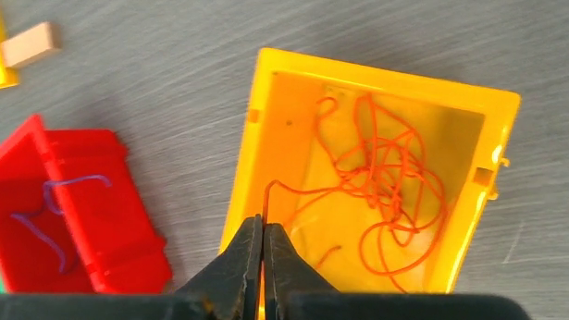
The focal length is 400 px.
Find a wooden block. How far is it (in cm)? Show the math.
Location: (32, 44)
Endpoints: (23, 31), (38, 59)
Apparent span = √((38 - 23)² + (59 - 31)²) = 32 px
True span ≈ 3.1 cm
Distance from the camera = focal length × true span / apparent span = 400 × 3.1 / 32 = 38.8 cm
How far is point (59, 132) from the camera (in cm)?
30.7
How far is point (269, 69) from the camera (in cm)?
20.1
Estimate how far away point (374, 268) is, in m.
0.267
